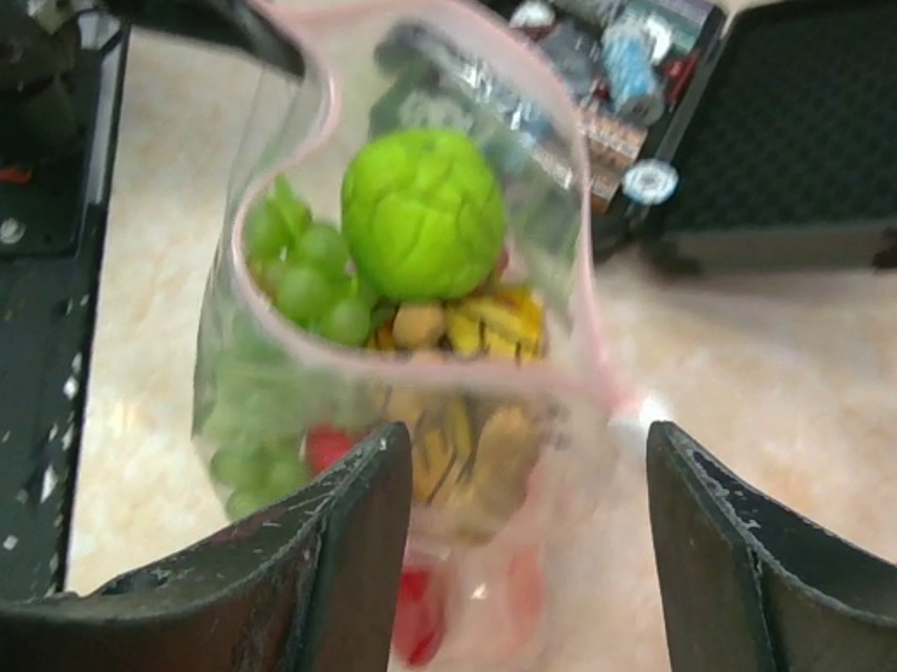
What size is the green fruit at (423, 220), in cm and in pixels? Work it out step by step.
True size ≈ 6.3 cm
Opposite edges: (423, 130), (423, 299)
Size in the image = 299 − 130 = 169 px
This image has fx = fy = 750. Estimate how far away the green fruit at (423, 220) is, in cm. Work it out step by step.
Depth = focal length × true size / size in the image = 750 × 6.3 / 169 = 28.0 cm
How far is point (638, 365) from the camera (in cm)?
54.9
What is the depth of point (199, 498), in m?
0.437
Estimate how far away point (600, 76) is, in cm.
60.8
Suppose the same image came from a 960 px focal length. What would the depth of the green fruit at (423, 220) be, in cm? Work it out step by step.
Depth = focal length × true size / size in the image = 960 × 6.3 / 169 = 35.8 cm
